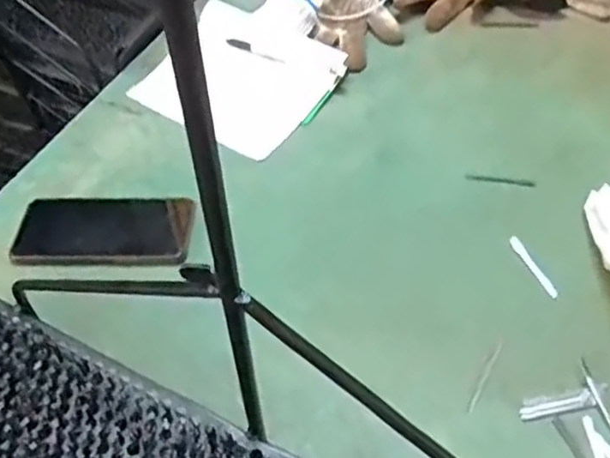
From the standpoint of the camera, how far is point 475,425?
1.571 ft

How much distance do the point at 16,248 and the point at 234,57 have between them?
0.332 m

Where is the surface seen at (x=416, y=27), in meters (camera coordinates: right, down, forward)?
(0.142, -0.256, 0.833)

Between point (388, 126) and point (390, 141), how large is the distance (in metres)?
0.021

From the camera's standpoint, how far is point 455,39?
79.6 cm

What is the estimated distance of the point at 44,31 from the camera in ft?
3.977

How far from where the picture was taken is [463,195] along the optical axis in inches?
25.86

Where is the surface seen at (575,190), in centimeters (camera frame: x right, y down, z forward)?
(26.4, -3.7, 64.2)

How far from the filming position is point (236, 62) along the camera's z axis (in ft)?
2.556

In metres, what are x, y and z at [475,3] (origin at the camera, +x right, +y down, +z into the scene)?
(0.221, -0.292, 0.850)

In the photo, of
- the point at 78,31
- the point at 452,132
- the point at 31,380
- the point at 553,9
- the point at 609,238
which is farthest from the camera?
the point at 78,31

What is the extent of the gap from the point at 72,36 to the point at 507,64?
0.781 m

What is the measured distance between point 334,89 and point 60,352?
1.424 feet

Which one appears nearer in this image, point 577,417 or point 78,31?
point 577,417

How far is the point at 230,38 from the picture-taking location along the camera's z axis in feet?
2.613

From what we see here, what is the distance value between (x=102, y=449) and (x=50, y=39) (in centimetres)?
100.5

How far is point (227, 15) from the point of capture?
0.814 m

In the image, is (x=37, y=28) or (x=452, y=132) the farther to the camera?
(x=37, y=28)

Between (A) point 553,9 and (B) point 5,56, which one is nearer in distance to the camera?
(A) point 553,9

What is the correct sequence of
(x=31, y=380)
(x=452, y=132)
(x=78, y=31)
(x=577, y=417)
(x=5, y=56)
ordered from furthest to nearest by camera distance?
(x=5, y=56) → (x=78, y=31) → (x=452, y=132) → (x=577, y=417) → (x=31, y=380)

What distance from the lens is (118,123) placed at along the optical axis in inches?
28.79

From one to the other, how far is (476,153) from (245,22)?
1.087ft

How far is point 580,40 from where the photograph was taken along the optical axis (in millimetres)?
795
